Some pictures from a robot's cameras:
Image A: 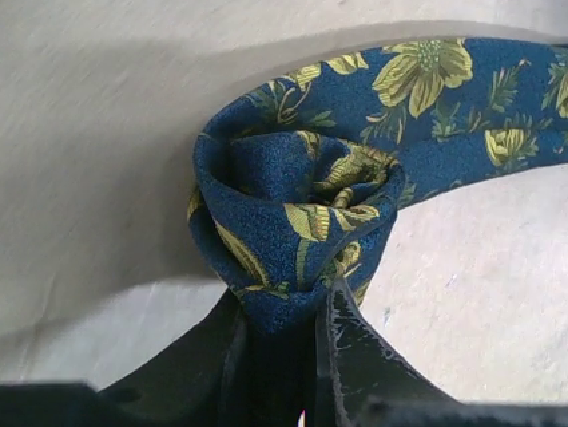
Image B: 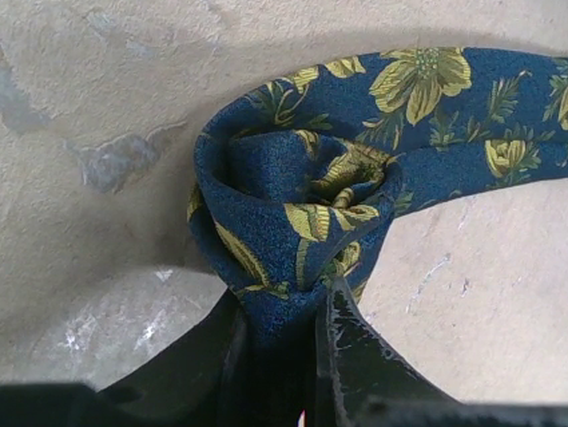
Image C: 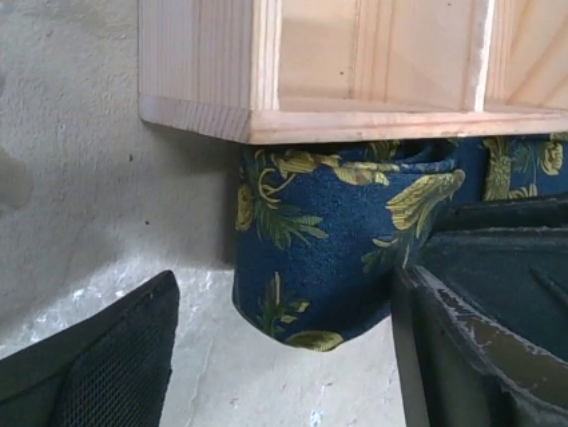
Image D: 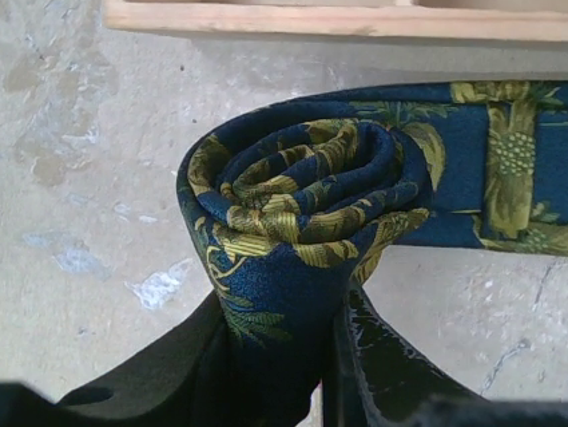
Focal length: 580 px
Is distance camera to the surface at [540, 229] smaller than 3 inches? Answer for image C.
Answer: no
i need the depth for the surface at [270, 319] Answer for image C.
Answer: 5.7 inches
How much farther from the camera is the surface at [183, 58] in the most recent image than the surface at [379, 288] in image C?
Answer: 2.2 inches
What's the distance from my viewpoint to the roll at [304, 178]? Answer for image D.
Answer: 4.7 inches
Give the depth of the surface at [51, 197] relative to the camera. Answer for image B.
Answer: 5.5 inches
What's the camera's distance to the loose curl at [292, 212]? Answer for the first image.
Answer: 4.7 inches
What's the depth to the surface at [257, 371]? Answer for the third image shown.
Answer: 8.0 inches
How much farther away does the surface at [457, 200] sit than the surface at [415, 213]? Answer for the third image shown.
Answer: 3.3 inches
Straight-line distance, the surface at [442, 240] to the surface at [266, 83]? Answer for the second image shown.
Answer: 4.0 inches
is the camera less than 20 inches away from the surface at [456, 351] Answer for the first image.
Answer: yes
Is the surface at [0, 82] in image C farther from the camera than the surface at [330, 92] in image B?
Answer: no
